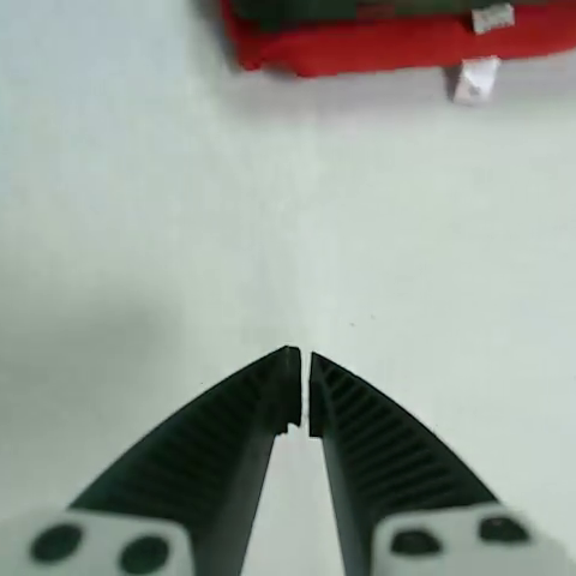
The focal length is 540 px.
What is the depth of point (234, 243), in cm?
18.6
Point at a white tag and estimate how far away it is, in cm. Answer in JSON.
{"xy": [477, 81], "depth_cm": 19.9}
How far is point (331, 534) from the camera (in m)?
0.180
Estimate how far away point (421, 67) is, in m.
0.203
